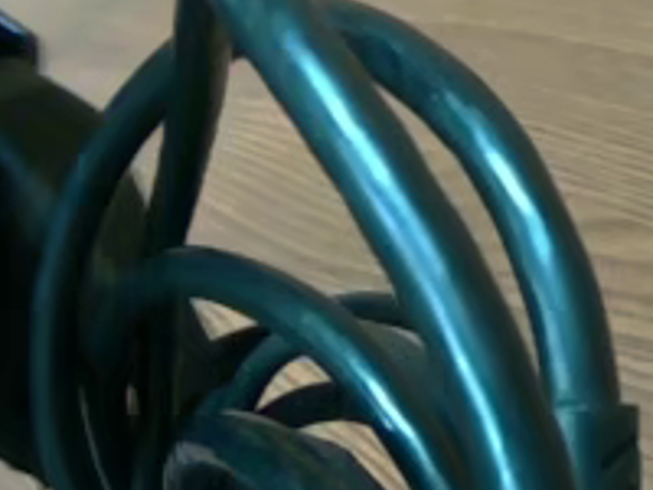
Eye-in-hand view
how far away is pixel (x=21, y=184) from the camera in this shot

Approximately 165 millimetres.

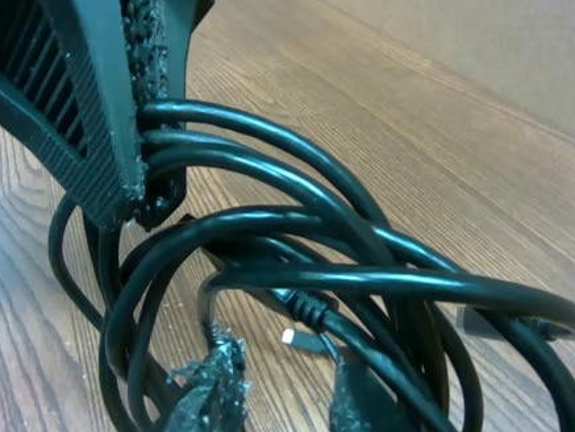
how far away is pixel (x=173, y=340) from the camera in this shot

Approximately 315 millimetres.

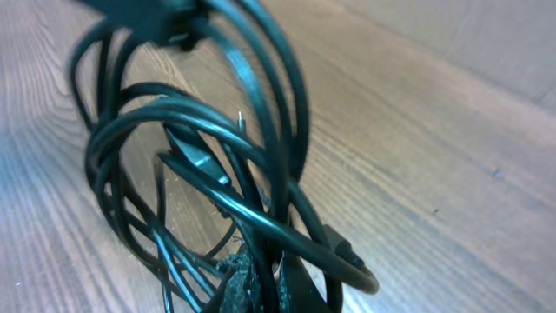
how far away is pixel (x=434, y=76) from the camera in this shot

Approximately 429 millimetres.

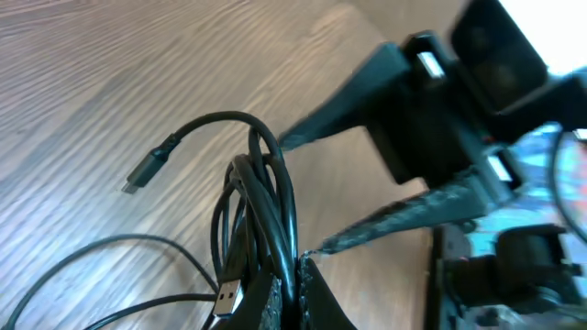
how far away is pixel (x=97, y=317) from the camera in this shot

Approximately 224 millimetres.

